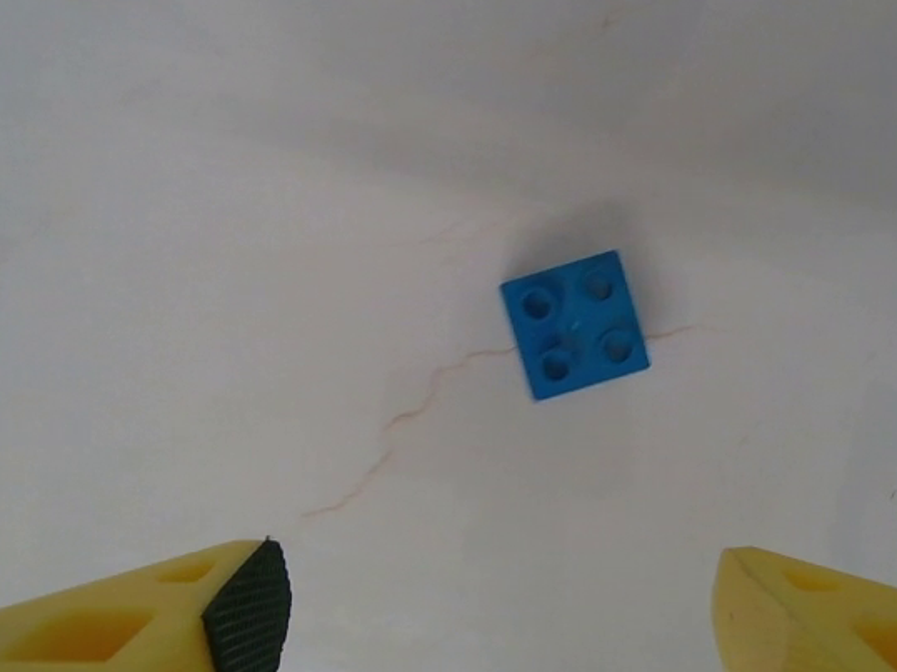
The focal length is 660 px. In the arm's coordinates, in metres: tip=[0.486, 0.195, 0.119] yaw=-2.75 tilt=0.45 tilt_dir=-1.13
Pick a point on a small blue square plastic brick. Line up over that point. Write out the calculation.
Small blue square plastic brick: pixel (576, 322)
Spot straight below the gripper: (503, 453)
Gap right in the image: about 0.017 m
Gap up in the image: about 0.036 m
Image right, in the arm's axes = (cos(yaw), sin(yaw)) = (cos(-2.75), sin(-2.75)) = (-0.924, -0.382)
Image up, in the arm's axes = (-sin(yaw), cos(yaw)) = (0.382, -0.924)
Move = gap right * image right + gap up * image up = 0.017 * (-0.924, -0.382) + 0.036 * (0.382, -0.924) = (-0.002, -0.040) m
Goal = tip + move = (0.486, 0.195) + (-0.002, -0.040) = (0.484, 0.155) m
Length of the move = sqrt((-0.002)^2 + (-0.040)^2) = 0.040 m
Lined up before the move (within 0.02 m)? 0.040 >= 0.02, so no
